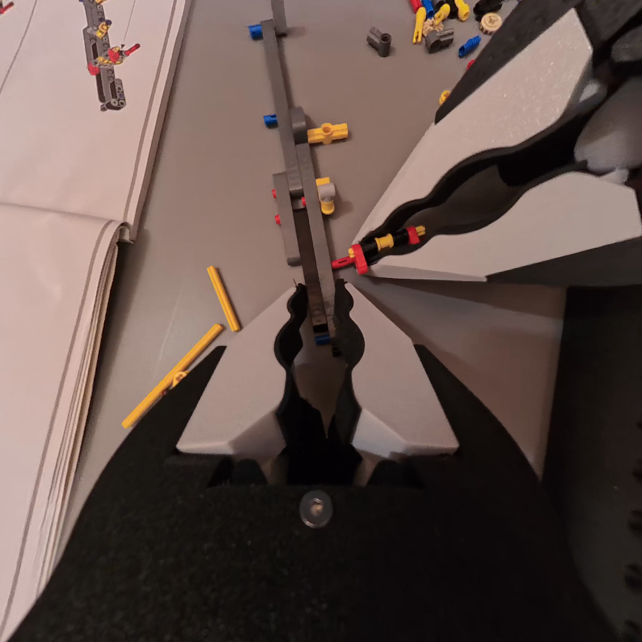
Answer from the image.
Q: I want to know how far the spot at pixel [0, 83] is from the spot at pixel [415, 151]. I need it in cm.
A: 25.5 cm
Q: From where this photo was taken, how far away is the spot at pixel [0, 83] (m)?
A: 0.166 m
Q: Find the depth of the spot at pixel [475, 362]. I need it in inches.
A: 5.7 in
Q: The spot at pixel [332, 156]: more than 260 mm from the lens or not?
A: no
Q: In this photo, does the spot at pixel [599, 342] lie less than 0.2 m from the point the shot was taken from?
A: yes
